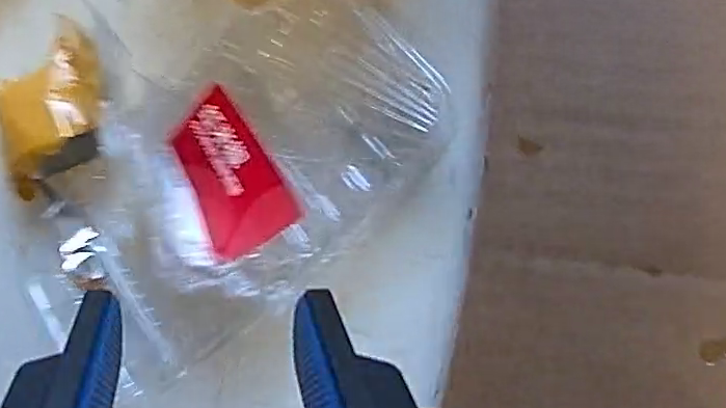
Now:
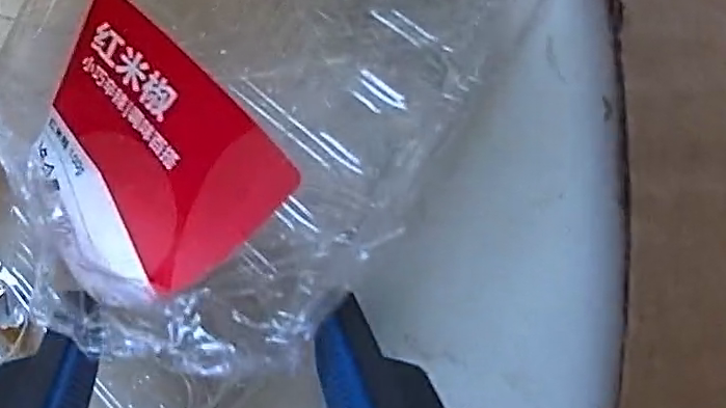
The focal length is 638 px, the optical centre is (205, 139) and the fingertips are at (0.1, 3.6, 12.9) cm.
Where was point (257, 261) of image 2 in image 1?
[270, 253]
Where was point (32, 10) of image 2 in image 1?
[160, 79]
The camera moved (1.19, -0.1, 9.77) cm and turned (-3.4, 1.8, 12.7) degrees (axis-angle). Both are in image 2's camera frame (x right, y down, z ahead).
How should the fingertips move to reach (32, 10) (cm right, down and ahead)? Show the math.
Same point in image 1: (160, 79)
Lens distortion: small
Corrected for the turn = (160, 79) rotated by (3.4, -1.8, -12.7) degrees = (123, 54)
Shift in x = 123 − 32 = 91 px
Pixels from centre = 123 − 205 = -82 px
Depth = (focal length × move right − pixels from centre × move ahead) / shift = (638 × 1.19 − (-82) × 9.77) / 91 = (759.22 − (-801.14)) / 91 = 1560.36 / 91 = 17.1 cm
Right of the camera ≈ -4.8 cm
Down from the camera ≈ -3.6 cm
From the fingertips = (right, down, depth) − fingertips = (-4.8, -3.6, 17.1) − (0.1, 3.6, 12.9) = (-4.9, -7.2, 4.2) cm
Is that point where the fingertips would close? no
